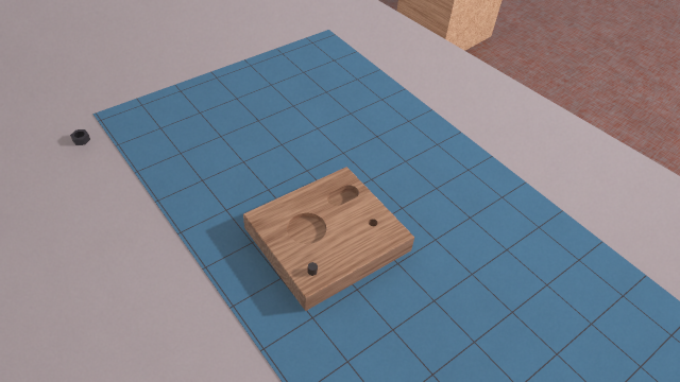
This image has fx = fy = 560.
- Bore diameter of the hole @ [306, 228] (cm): 2.9 centimeters
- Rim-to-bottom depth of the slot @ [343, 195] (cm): 0.7 centimeters
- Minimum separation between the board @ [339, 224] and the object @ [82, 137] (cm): 16.7 centimeters
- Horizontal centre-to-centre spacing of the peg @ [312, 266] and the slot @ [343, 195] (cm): 7.4 centimeters
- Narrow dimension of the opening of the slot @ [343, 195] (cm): 1.5 centimeters
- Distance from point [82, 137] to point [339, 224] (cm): 23.7 centimeters
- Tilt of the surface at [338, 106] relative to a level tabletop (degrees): 0 degrees
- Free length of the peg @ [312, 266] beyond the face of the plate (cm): 0.6 centimeters
